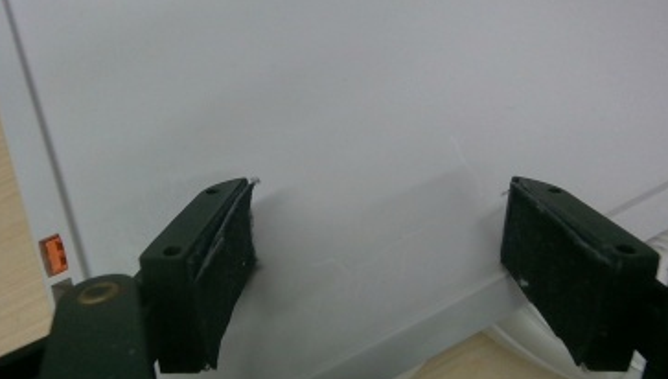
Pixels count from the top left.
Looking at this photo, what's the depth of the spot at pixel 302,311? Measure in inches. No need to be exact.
5 inches

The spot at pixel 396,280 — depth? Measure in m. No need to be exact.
0.11 meters

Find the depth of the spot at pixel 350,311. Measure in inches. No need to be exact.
4 inches

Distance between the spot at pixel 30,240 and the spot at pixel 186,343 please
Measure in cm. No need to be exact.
26 centimeters

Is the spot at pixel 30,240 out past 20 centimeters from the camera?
yep

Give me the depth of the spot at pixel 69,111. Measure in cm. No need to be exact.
13 centimeters

